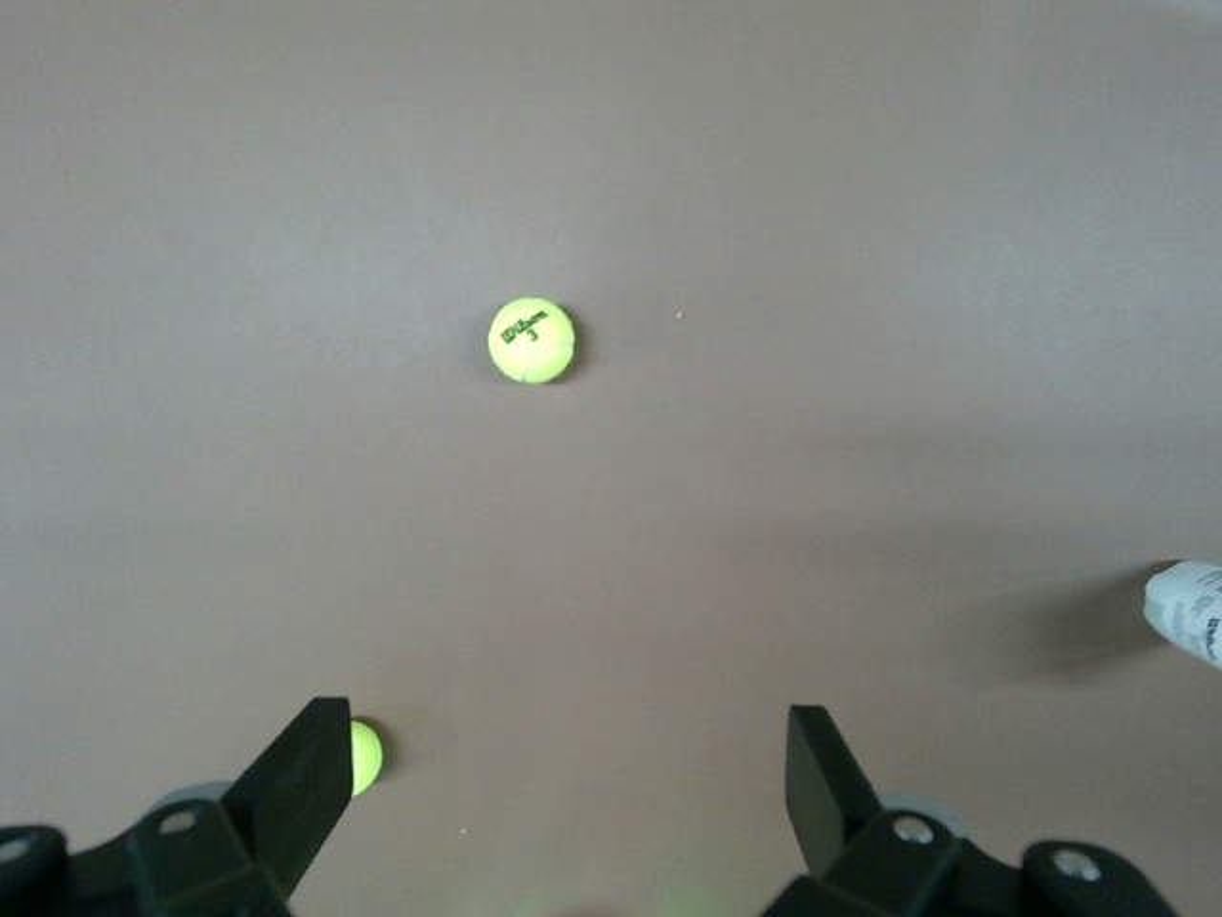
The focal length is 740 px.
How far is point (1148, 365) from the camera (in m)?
0.612
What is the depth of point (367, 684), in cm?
69.3
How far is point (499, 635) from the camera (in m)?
0.678
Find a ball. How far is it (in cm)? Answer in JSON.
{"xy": [531, 339], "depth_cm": 57.5}
